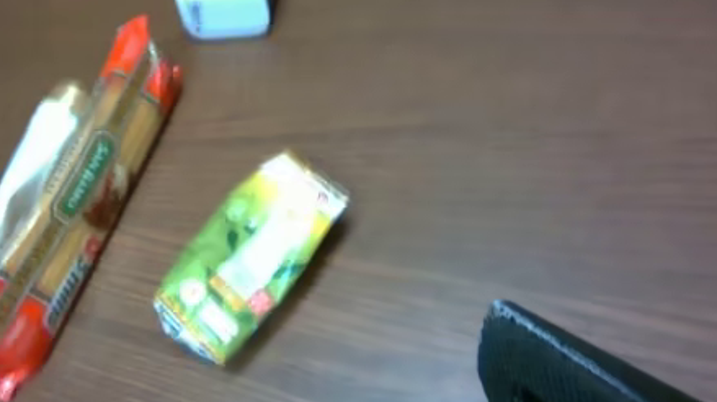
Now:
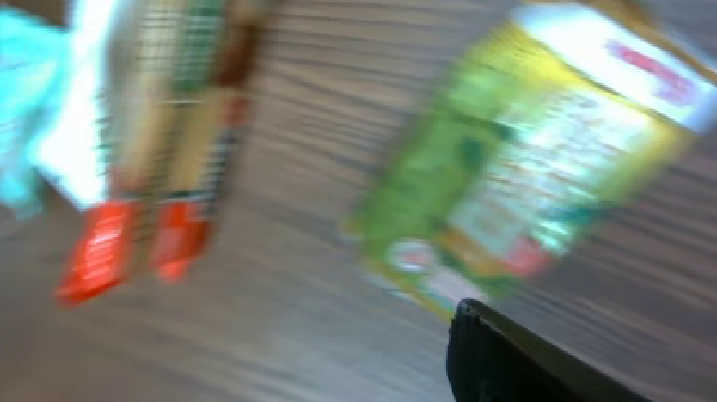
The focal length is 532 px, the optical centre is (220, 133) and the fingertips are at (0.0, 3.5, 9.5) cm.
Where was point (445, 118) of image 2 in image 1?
[221, 221]
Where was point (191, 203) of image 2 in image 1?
[47, 308]
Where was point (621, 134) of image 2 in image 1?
[303, 222]
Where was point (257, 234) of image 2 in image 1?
[89, 349]
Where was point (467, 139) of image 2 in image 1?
[232, 231]
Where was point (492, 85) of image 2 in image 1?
[245, 203]
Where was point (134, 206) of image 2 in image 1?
[4, 285]
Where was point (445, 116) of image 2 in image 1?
[221, 220]
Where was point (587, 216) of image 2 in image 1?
[293, 273]
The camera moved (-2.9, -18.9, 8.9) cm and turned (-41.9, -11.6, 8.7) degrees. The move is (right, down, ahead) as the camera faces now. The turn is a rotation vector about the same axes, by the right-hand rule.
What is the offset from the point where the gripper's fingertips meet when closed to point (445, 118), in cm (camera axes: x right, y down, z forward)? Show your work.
In image 1: (221, 221)
Lens distortion: small
Corrected for the turn = (221, 221) rotated by (41.9, 11.6, -8.7) degrees = (326, -221)
Shift in y = -221 - 118 = -339 px
Pixels from centre = -221 - 133 = -354 px
Depth = (focal length * move down - pixels from centre * move ahead) / shift = (532 * (-18.9) - (-354) * 8.9) / (-339) = (-10054.8 - (-3150.6)) / (-339) = -6904.2 / (-339) = 20.4 cm
Right of the camera = (x - centre x) * depth / focal length = (445 - 220) * 20.4 / 532 = 8.6 cm
Down from the camera = (y - centre y) * depth / focal length = (118 - 133) * 20.4 / 532 = -0.6 cm
From the fingertips = (right, down, depth) - fingertips = (8.6, -0.6, 20.4) - (0.0, 3.5, 9.5) = (8.6, -4.1, 10.9) cm
Would the fingertips close on that exact spot? no
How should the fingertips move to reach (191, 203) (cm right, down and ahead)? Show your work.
In image 1: (47, 308)
Lens distortion: small
Corrected for the turn = (47, 308) rotated by (41.9, 11.6, -8.7) degrees = (159, -83)
Shift in y = -83 - 203 = -286 px
Pixels from centre = -83 - 133 = -216 px
Depth = (focal length * move down - pixels from centre * move ahead) / shift = (532 * (-18.9) - (-216) * 8.9) / (-286) = (-10054.8 - (-1922.4)) / (-286) = -8132.4 / (-286) = 28.4 cm
Right of the camera = (x - centre x) * depth / focal length = (191 - 220) * 28.4 / 532 = -1.5 cm
Down from the camera = (y - centre y) * depth / focal length = (203 - 133) * 28.4 / 532 = 3.7 cm
From the fingertips = (right, down, depth) - fingertips = (-1.5, 3.7, 28.4) - (0.0, 3.5, 9.5) = (-1.5, 0.2, 18.9) cm
Would the fingertips close on that exact spot? no
